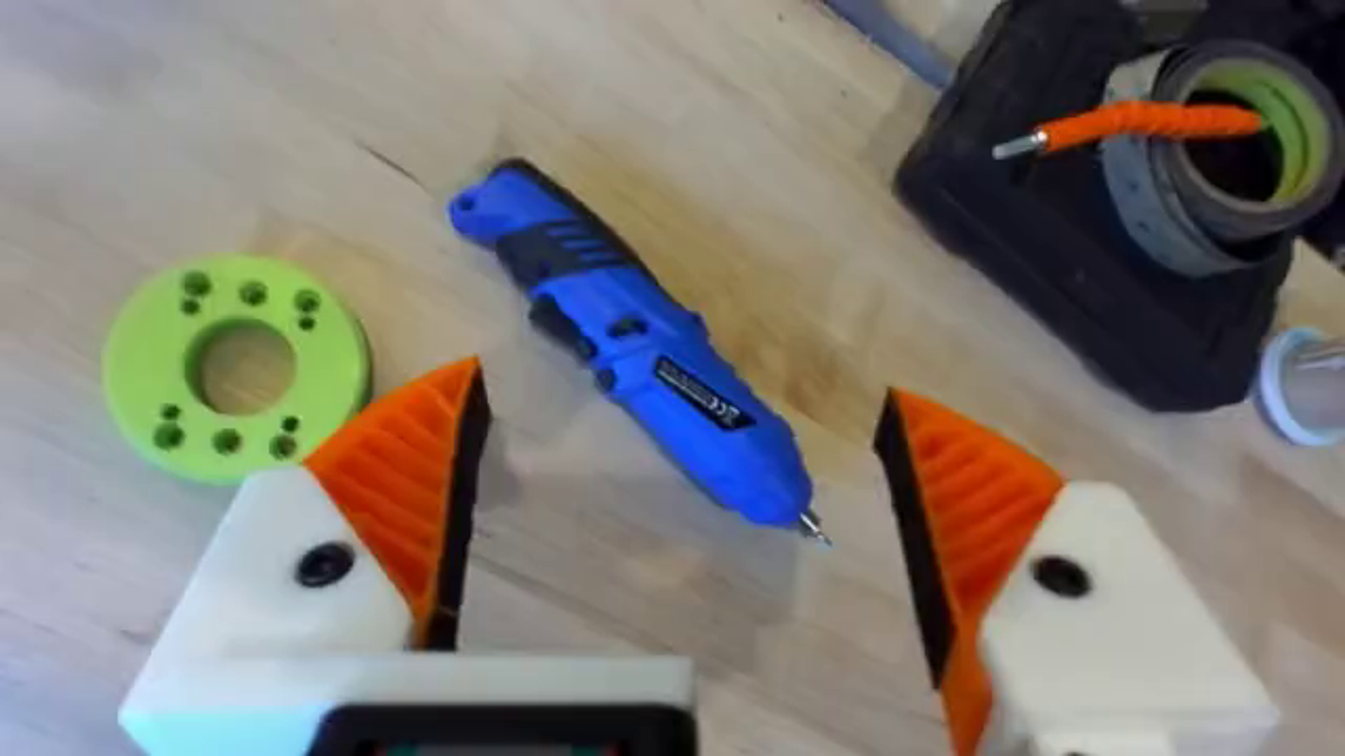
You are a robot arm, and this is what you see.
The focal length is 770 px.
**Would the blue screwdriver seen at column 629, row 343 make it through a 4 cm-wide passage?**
No.

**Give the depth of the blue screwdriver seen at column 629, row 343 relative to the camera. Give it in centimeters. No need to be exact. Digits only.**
33

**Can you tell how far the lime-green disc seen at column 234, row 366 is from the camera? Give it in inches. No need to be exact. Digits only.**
12

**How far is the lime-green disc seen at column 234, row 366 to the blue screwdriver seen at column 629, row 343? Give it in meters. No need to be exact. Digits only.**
0.16

